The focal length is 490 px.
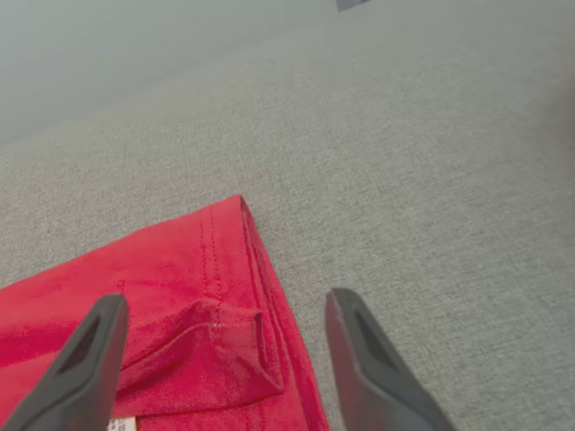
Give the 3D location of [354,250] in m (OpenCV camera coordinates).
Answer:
(0.026, 0.014, 0.200)

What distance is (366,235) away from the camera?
20.4cm

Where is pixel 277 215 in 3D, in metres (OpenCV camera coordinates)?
(-0.005, 0.000, 0.225)

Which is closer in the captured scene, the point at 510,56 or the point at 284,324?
the point at 284,324

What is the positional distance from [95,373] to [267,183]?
0.559 ft

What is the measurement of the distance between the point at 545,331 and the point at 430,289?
1.43 inches

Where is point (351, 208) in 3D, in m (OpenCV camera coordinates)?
(0.027, -0.003, 0.217)

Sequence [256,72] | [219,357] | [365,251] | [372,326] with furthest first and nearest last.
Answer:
1. [256,72]
2. [365,251]
3. [219,357]
4. [372,326]

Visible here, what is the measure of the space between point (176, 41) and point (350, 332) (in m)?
0.640

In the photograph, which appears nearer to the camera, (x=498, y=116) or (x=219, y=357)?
(x=219, y=357)

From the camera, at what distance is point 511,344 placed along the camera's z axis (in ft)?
0.523

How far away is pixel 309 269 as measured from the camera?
19.8 cm

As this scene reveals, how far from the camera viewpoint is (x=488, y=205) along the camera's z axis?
0.201 meters

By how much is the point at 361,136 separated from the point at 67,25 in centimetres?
53.1

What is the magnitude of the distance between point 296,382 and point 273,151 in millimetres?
140

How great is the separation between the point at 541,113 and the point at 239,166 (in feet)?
0.456

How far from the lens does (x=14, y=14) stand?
0.606 metres

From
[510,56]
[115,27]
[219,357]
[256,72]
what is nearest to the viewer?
[219,357]

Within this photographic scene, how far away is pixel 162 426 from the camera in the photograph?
152 millimetres

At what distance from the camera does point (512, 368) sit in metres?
0.154

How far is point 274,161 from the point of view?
10.16 inches

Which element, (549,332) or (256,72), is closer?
(549,332)

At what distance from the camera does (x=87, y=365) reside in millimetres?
83
